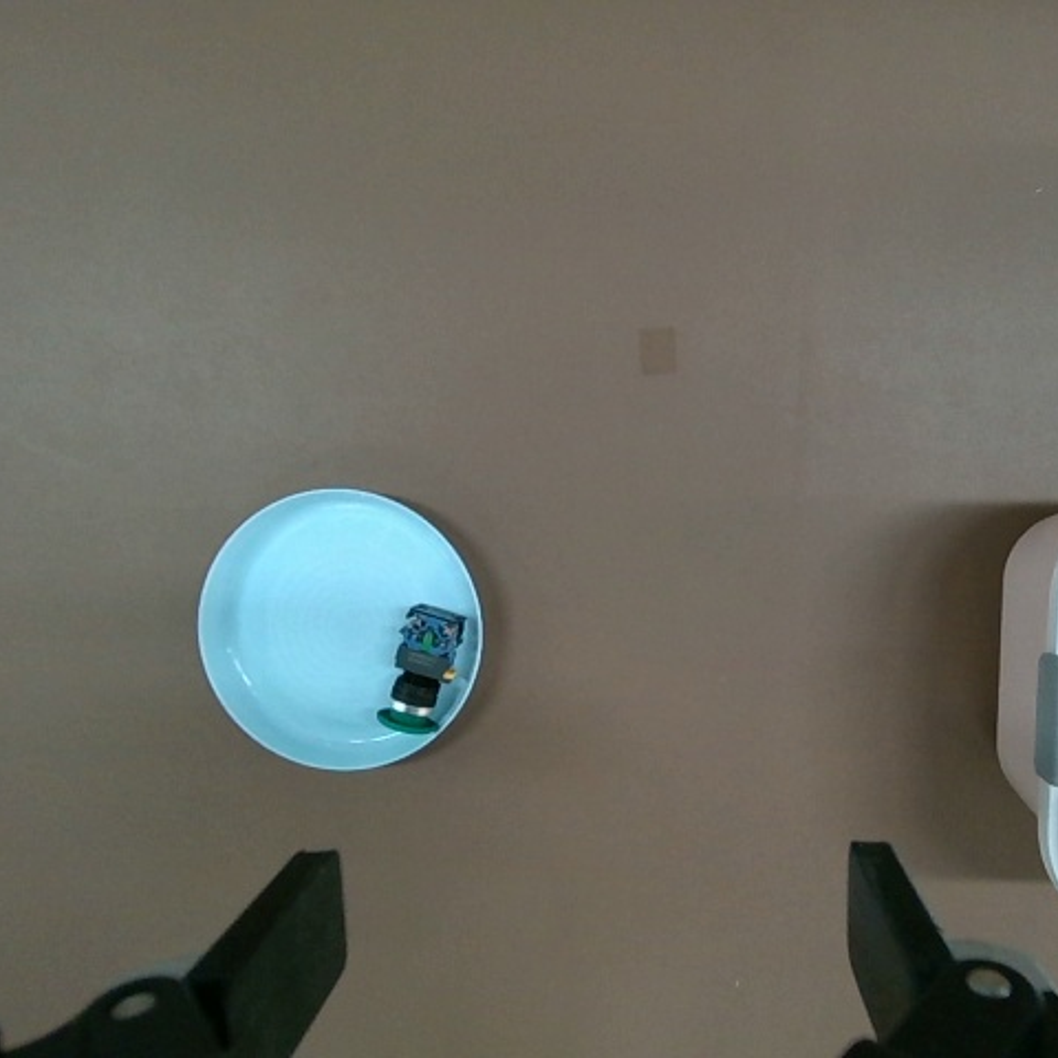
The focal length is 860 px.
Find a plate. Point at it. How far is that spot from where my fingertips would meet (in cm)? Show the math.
Where the fingertips would meet: pixel (601, 861), depth ≈ 16.4 cm
Plate: pixel (311, 585), depth ≈ 56.3 cm
Forward = object depth − fingertip depth = 56.3 − 16.4 = 39.9 cm
Right of the fingertips ≈ -21.7 cm
Down from the fingertips ≈ -3.1 cm
Straight-line distance = √(forward² + right² + down²) = √(39.9² + (-21.7)² + (-3.1)²) = 45.5 cm
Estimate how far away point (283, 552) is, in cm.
56.1
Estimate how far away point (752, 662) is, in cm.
57.0
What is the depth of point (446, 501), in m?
0.56
